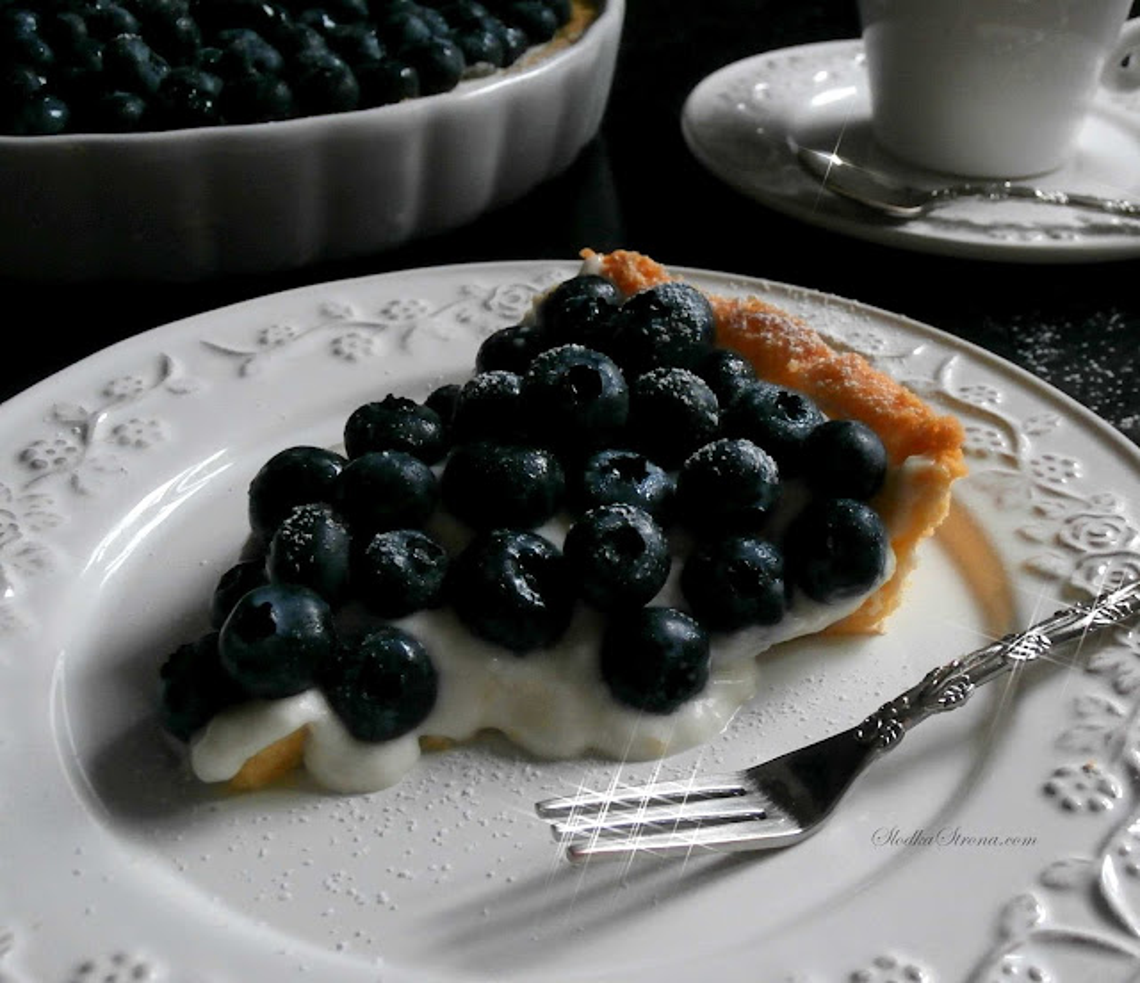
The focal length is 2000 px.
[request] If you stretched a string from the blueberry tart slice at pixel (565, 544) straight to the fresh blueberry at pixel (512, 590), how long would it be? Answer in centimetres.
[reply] 1.3 centimetres
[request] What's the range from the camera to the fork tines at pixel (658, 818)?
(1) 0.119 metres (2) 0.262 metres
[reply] (2)
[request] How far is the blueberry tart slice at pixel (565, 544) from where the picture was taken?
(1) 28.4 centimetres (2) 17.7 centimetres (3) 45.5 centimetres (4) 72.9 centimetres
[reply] (1)
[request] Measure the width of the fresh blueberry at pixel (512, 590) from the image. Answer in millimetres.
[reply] 18 millimetres
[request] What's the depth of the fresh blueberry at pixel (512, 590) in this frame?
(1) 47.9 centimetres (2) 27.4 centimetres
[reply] (2)
